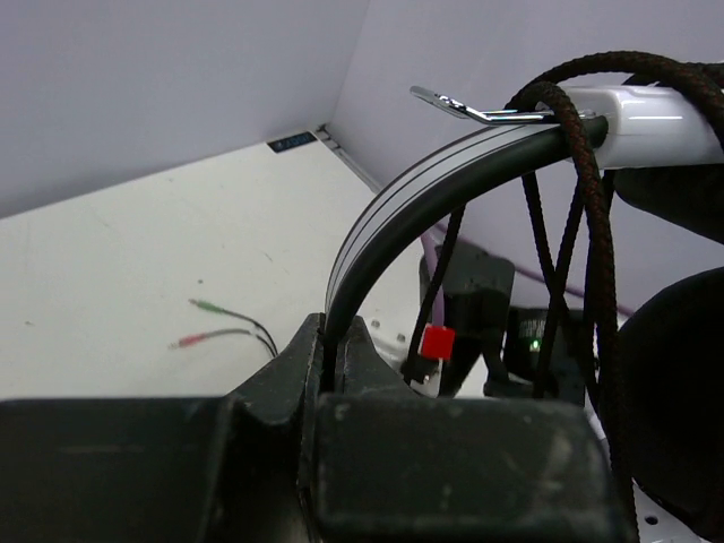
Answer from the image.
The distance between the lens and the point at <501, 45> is 0.660 m.
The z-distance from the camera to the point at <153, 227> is 0.658 m.
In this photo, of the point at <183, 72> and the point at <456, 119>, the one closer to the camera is the point at <183, 72>.
